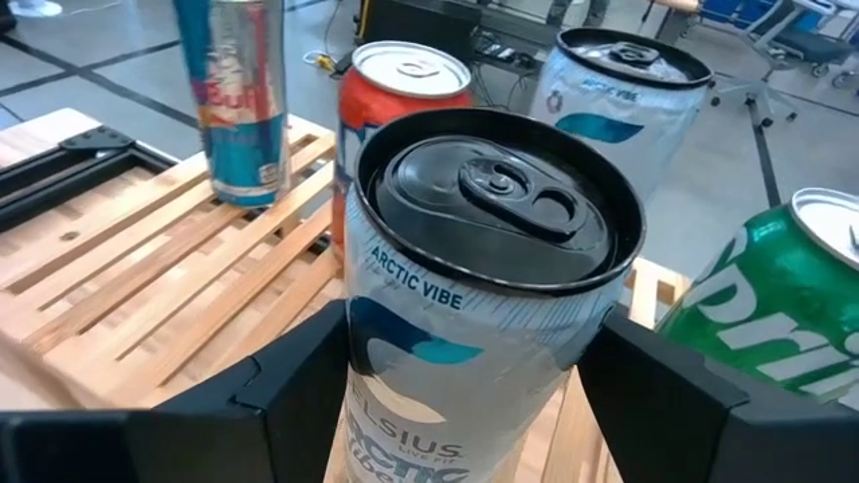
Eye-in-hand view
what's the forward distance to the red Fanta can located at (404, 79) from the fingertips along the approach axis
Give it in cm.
10.5

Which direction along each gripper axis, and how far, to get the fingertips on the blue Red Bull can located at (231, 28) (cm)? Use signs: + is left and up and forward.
(+10.9, +8.1, +14.6)

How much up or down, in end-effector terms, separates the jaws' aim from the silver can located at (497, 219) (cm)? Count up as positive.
+3.2

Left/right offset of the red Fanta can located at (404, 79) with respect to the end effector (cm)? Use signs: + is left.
+2.0

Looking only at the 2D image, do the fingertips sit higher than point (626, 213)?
nope

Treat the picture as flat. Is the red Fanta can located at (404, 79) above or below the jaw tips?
above

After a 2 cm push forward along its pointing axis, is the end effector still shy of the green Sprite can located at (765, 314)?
yep

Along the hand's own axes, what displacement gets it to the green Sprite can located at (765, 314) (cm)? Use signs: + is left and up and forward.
(-11.1, -2.2, +4.1)

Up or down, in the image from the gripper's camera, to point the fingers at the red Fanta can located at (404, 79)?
up

